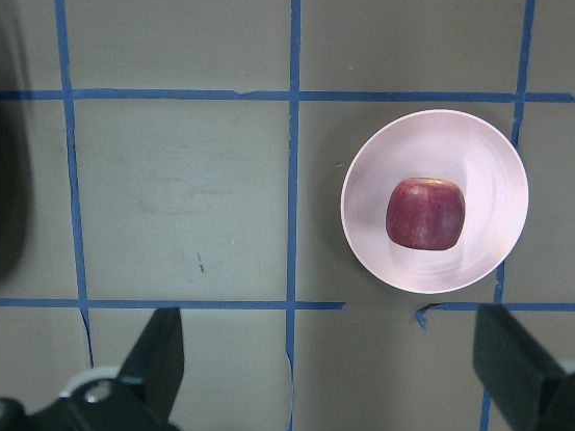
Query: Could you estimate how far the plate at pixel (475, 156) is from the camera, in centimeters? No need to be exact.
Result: about 51 cm
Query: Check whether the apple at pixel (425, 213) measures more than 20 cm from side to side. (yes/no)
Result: no
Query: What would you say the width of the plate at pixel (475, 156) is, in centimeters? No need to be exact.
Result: about 19 cm
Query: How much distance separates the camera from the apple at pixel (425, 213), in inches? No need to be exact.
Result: about 18 in
